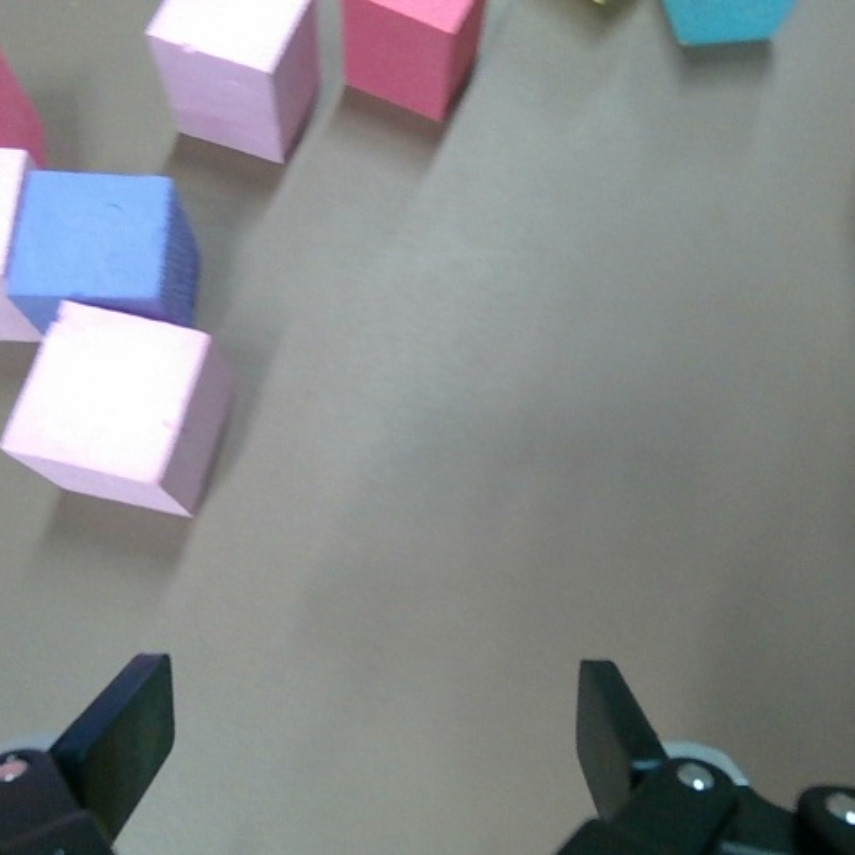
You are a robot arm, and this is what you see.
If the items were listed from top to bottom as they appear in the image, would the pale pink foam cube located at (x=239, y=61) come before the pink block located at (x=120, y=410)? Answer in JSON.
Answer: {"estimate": "yes"}
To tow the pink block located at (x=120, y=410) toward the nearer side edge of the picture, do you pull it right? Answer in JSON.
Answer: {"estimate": "no"}
